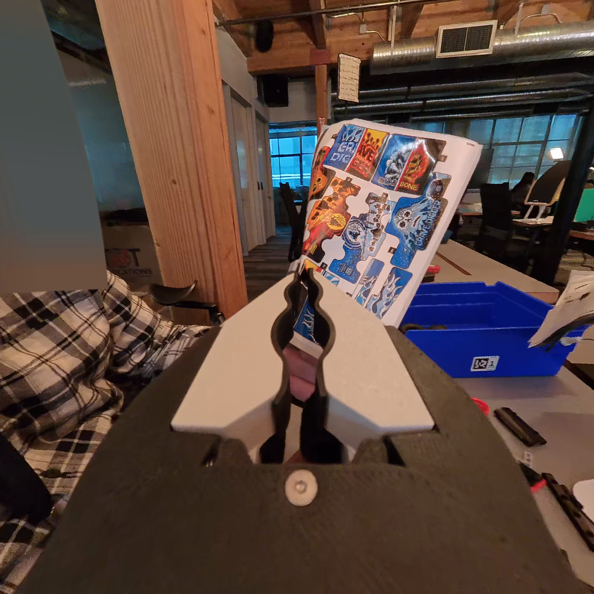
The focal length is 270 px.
**Question:** Distance of the surface at column 506, row 31 from camera < 200 cm?
**Answer:** No

**Question:** What's the range from the camera to the surface at column 556, row 317? (in centimetres)
**Answer:** 32.3 cm

**Question:** Depth reading at the surface at column 568, row 436? (in centimetres)
**Answer:** 33.7 cm

**Question:** What's the range from the camera to the surface at column 588, row 160? (in centimetres)
**Answer:** 77.0 cm

**Question:** I want to know how far the surface at column 247, row 63 is from the camera. (in centimetres)
**Answer:** 457.3 cm

